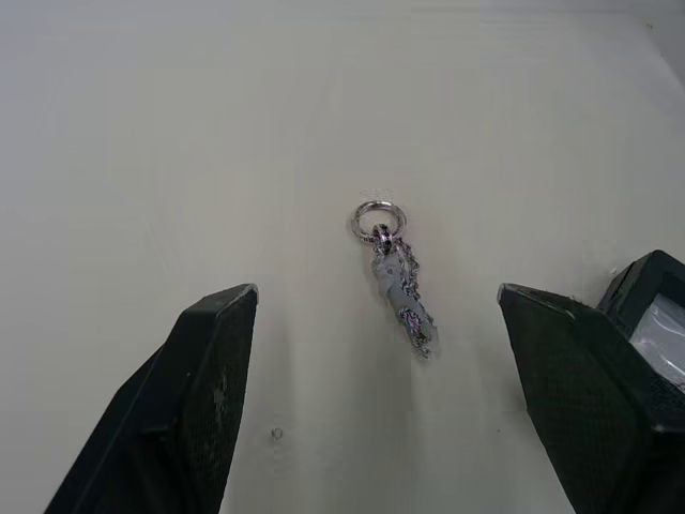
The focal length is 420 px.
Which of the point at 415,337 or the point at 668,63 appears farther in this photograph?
the point at 668,63

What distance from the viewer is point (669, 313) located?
0.448ft

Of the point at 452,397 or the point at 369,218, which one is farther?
the point at 369,218

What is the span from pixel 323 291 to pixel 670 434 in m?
0.106

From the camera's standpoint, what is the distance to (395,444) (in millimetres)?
122

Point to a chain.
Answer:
(395,276)

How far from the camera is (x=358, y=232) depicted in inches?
6.30

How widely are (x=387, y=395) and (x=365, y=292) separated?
3.6cm

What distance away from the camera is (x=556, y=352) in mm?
74

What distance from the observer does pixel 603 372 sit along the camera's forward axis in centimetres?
6.1

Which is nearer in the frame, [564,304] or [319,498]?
[564,304]

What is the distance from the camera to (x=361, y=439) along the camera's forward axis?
0.402 feet

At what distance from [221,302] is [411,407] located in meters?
0.074

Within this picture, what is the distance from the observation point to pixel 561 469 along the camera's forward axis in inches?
2.81

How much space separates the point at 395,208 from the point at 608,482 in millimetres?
120

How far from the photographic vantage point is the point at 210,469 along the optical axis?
6.4 cm

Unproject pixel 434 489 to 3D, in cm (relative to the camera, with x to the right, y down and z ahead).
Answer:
(2.4, 6.4, 11.4)

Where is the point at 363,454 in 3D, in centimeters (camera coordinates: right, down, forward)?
(0.5, 5.7, 12.0)
